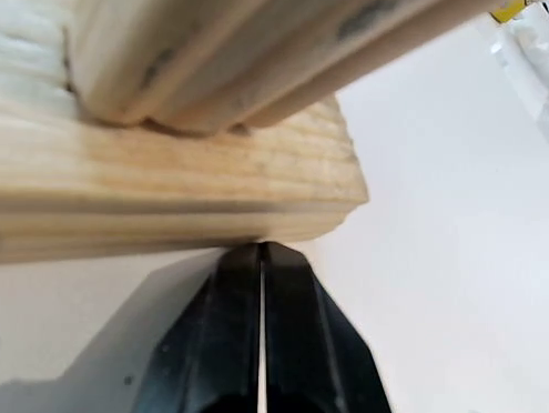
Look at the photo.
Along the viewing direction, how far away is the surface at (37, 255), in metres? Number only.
0.066
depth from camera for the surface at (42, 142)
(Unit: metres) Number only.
0.054
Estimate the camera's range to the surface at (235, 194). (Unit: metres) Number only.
0.075
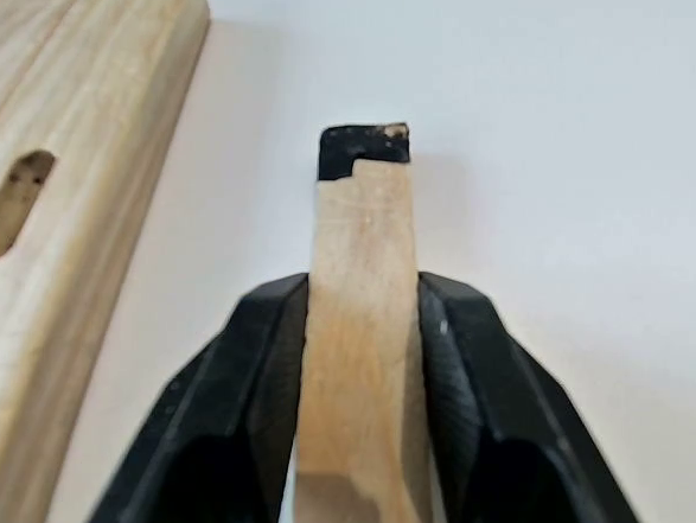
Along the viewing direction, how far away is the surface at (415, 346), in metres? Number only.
0.082
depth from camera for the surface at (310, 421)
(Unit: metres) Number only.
0.076
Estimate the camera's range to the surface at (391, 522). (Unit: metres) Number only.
0.067
